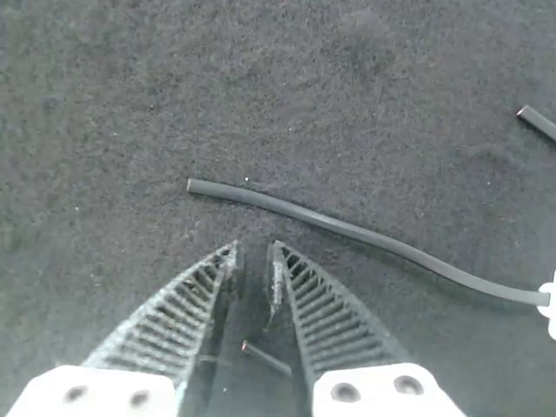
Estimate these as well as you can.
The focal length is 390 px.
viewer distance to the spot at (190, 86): 14 cm
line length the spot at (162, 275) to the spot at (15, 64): 9 cm
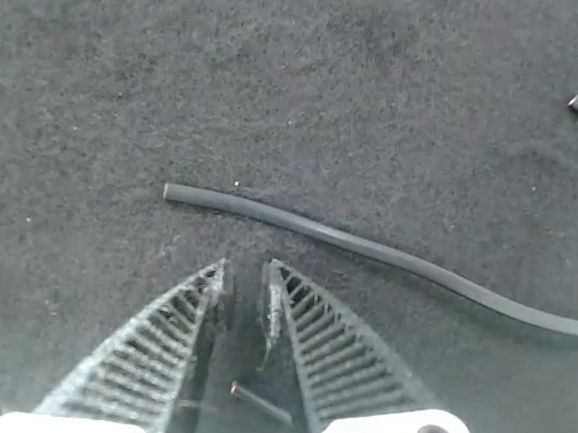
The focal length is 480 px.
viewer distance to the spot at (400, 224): 15 cm
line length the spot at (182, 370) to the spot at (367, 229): 7 cm
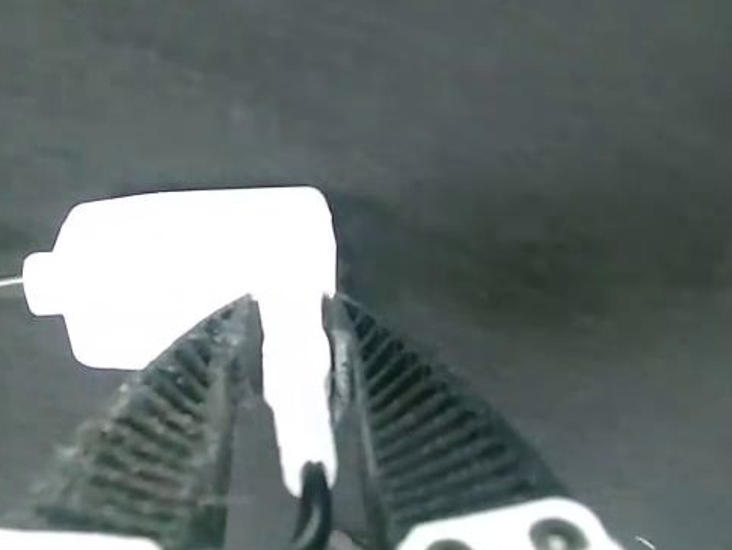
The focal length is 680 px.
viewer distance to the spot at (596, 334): 14 cm
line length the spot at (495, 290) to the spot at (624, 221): 3 cm
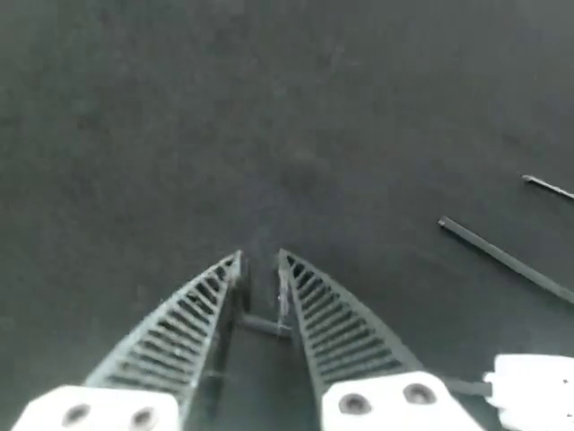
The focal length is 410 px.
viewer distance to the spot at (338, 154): 18 cm
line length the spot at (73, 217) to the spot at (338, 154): 11 cm
